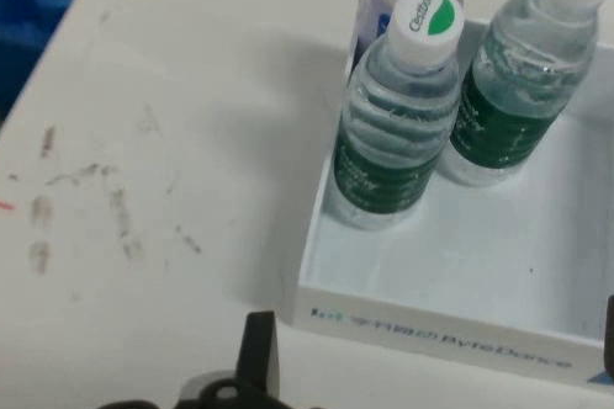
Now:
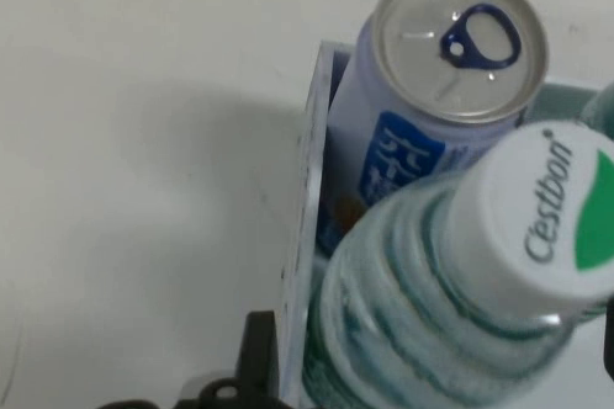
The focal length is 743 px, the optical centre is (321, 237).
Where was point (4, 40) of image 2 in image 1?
[176, 2]
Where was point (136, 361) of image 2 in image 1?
[241, 181]
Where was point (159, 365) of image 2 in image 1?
[254, 185]
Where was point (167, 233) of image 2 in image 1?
[263, 115]
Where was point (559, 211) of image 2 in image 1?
[424, 15]
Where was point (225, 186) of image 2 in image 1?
[299, 92]
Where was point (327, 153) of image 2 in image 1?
[356, 48]
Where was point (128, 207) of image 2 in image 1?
[242, 99]
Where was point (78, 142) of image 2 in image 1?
[215, 61]
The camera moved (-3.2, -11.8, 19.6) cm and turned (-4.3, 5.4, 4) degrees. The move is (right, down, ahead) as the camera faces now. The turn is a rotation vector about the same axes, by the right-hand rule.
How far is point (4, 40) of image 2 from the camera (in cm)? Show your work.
Same point in image 1: (176, 2)
Lens distortion: small
With the camera's turn undone = (176, 2) rotated by (4.3, -5.4, -4) degrees = (78, -54)
Disparity in y = -54 - 40 = -94 px
Pixels from centre = -54 - 237 = -291 px
Depth = (focal length * move down - pixels from centre * move ahead) / disparity = (743 * (-11.8) - (-291) * 19.6) / (-94) = (-8767.4 - (-5703.6)) / (-94) = -3063.8 / (-94) = 32.6 cm
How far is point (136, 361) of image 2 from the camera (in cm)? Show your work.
Same point in image 1: (241, 181)
Lens distortion: small
With the camera's turn undone = (241, 181) rotated by (4.3, -5.4, -4) degrees = (162, 132)
Disparity in y = 132 - 361 = -229 px
Pixels from centre = 132 - 237 = -105 px
Depth = (focal length * move down - pixels from centre * move ahead) / disparity = (743 * (-11.8) - (-105) * 19.6) / (-229) = (-8767.4 - (-2058)) / (-229) = -6709.4 / (-229) = 29.3 cm
